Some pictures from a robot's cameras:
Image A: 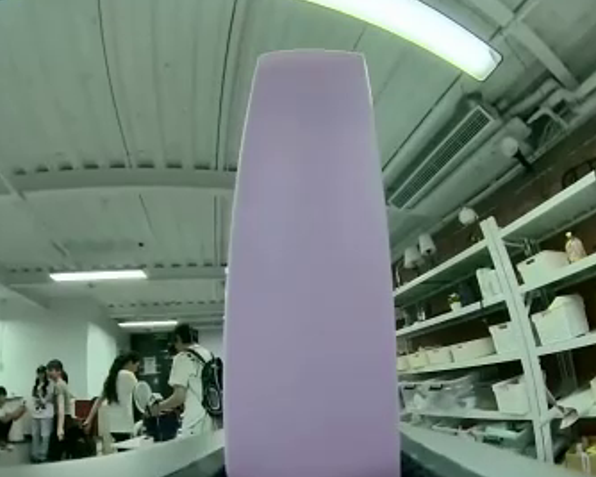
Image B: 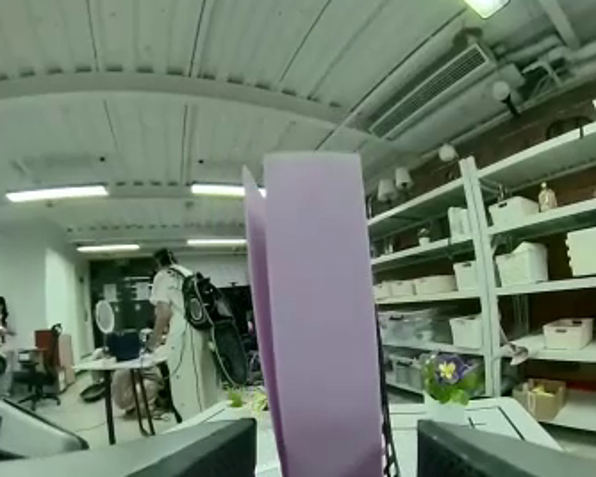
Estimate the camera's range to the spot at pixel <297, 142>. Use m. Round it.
3.3 m

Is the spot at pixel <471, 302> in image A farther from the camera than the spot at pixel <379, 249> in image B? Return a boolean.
false

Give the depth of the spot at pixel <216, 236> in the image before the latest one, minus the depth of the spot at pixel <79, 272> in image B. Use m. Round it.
-1.7 m

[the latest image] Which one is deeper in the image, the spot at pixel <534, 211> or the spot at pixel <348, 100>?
the spot at pixel <348, 100>

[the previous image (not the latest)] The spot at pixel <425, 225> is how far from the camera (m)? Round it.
3.3 m

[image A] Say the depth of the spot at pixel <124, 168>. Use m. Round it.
2.2 m

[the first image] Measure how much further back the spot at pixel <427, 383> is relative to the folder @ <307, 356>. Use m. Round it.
2.0 m

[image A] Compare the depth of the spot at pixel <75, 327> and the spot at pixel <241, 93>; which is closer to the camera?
the spot at pixel <241, 93>

